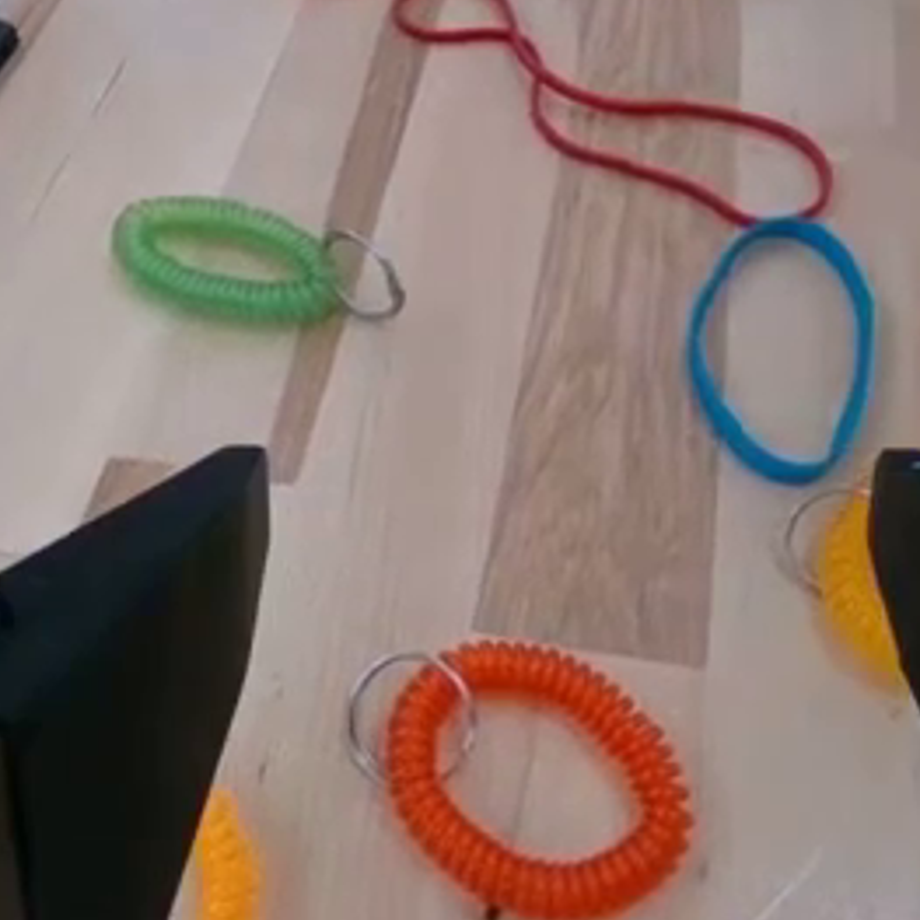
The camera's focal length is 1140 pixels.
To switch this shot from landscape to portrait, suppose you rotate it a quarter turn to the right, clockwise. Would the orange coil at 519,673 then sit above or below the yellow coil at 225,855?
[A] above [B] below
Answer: B
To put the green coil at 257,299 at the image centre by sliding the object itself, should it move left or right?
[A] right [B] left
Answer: A
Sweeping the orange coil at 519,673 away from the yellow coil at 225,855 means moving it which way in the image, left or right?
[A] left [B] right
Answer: B
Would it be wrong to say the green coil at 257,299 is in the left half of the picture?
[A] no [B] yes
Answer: A
